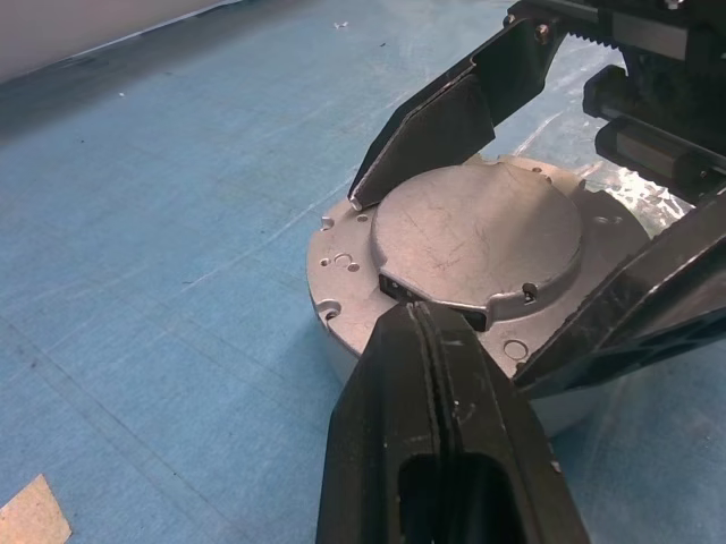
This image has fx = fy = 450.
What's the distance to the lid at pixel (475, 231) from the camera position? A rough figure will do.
around 11 cm
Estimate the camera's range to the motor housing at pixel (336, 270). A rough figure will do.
around 12 cm
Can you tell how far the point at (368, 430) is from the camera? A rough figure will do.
around 6 cm
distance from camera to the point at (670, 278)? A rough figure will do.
around 7 cm
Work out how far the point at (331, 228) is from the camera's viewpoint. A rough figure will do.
around 13 cm
